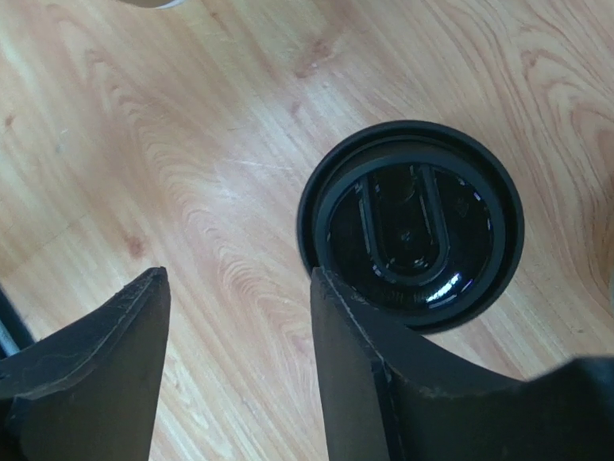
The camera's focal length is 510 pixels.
| the black lid left or right of hand | Right |
| forward TCP travel left to the black lid | 4.2 centimeters |
